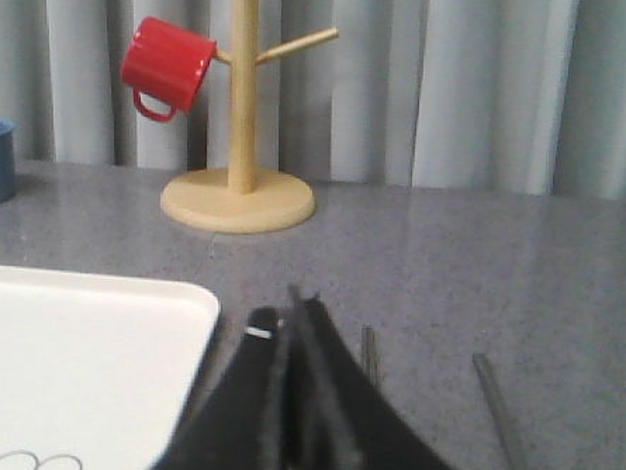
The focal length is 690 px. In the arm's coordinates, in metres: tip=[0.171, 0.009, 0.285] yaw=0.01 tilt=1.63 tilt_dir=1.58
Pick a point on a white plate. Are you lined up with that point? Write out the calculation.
White plate: pixel (6, 394)
Where the gripper would land if it went straight down: below the image
Offset right in the image ≈ -0.159 m
Offset up in the image ≈ 0.231 m
Image right, in the arm's axes = (cos(yaw), sin(yaw)) = (cos(0.01), sin(0.01)) = (1.000, 0.010)
Image up, in the arm's axes = (-sin(yaw), cos(yaw)) = (-0.010, 1.000)
Move = offset right · image right + offset up · image up = -0.159 · (1.000, 0.010) + 0.231 · (-0.010, 1.000) = (-0.161, 0.229) m
Target = tip + move = (0.171, 0.009) + (-0.161, 0.229) = (0.010, 0.238) m
Length of the move = √((-0.161)² + 0.229²) = 0.280 m
Lined up (within 0.02 m)? 0.280 ≥ 0.02, so no
